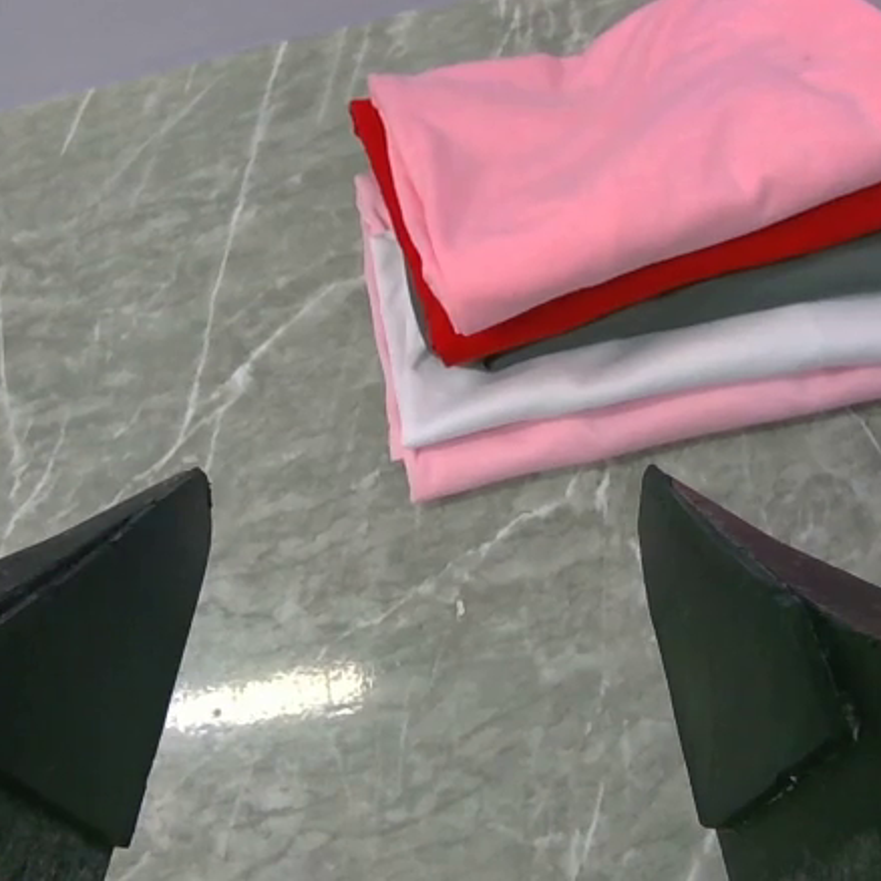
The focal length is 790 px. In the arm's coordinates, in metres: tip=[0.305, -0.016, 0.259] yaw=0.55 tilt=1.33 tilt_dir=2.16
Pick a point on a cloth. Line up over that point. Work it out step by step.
Cloth: pixel (757, 95)
Going straight down, the gripper lands at: (531, 663)
Error right in the image ≈ 0.121 m
Error up in the image ≈ 0.230 m
Image right, in the arm's axes = (cos(yaw), sin(yaw)) = (cos(0.55), sin(0.55)) = (0.853, 0.523)
Image up, in the arm's axes = (-sin(yaw), cos(yaw)) = (-0.523, 0.853)
Move = error right × image right + error up × image up = 0.121 × (0.853, 0.523) + 0.230 × (-0.523, 0.853) = (-0.017, 0.259) m
New position = tip + move = (0.305, -0.016) + (-0.017, 0.259) = (0.288, 0.243) m
Distance to move = √((-0.017)² + 0.259²) = 0.260 m
Lined up to begin with (within 0.02 m)? 0.260 ≥ 0.02, so no
